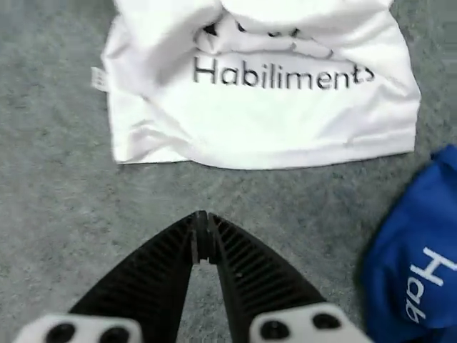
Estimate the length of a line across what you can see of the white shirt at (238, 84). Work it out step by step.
Physical size ≈ 22.6 cm
Edge pixels: (101, 84), (417, 84)
Apparent size = 417 − 101 = 316 px
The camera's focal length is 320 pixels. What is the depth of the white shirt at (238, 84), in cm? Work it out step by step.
Distance = focal length × physical size / apparent size = 320 × 22.6 / 316 = 22.9 cm
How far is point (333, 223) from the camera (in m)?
0.24
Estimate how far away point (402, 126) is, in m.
0.24
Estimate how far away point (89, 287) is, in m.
0.23
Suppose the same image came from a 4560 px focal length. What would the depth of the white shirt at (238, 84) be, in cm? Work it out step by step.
Distance = focal length × physical size / apparent size = 4560 × 22.6 / 316 = 326.1 cm
